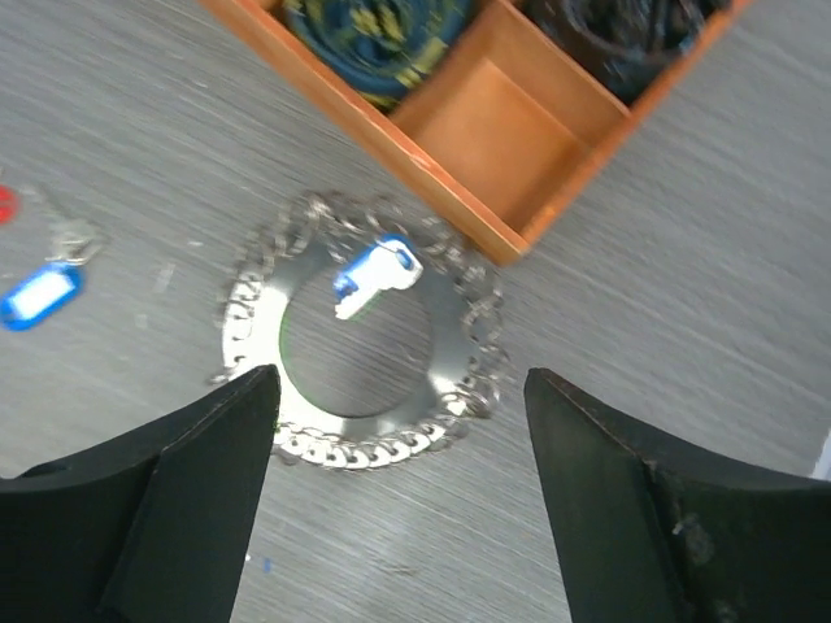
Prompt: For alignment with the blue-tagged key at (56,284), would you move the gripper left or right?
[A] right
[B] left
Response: B

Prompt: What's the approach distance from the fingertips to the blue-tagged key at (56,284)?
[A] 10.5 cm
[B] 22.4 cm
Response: A

